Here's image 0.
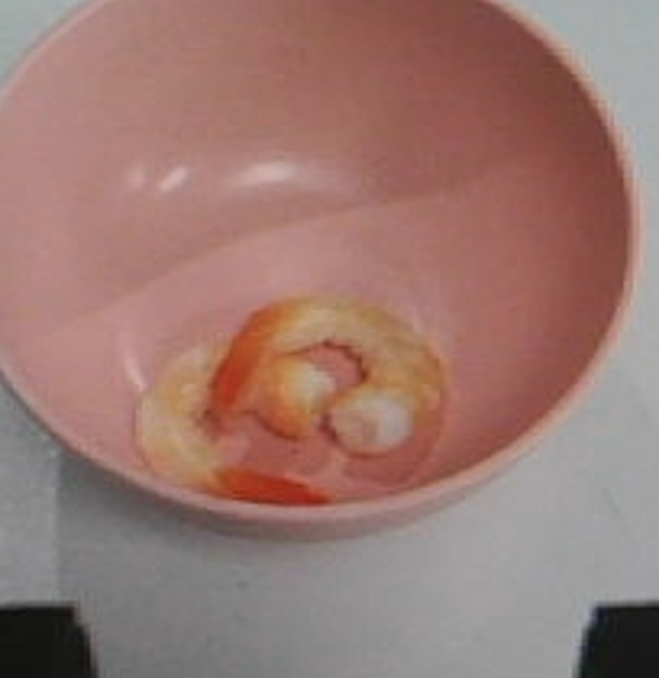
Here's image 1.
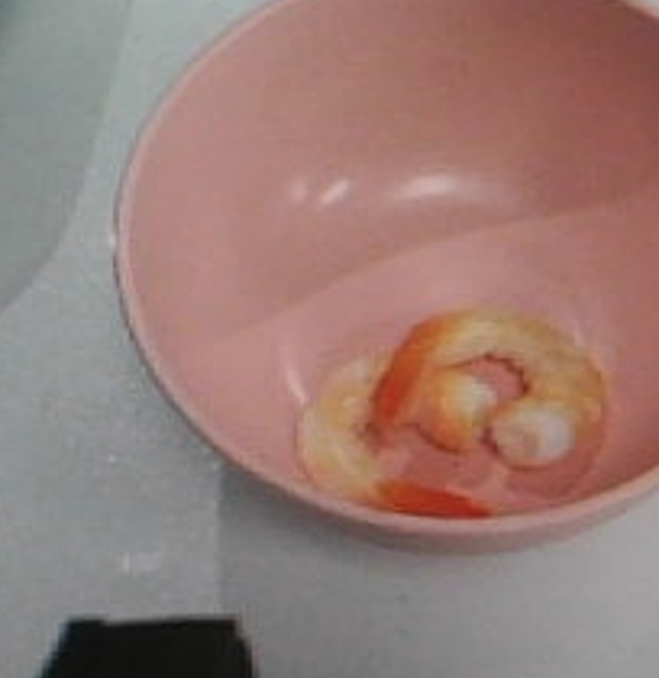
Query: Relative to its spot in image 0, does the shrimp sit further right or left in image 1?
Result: Right.
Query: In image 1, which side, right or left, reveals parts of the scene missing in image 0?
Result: Left.
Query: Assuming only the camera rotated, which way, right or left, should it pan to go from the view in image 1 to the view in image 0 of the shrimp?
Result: Right.
